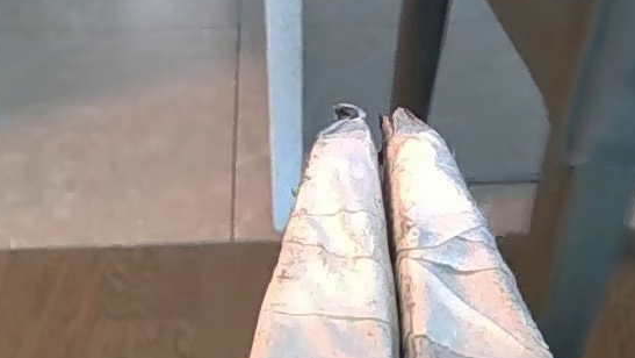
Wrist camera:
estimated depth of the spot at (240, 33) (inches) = 58
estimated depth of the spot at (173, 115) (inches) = 49
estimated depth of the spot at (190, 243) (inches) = 40
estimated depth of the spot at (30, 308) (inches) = 37
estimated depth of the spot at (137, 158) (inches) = 46
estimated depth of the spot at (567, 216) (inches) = 14
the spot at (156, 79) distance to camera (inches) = 53
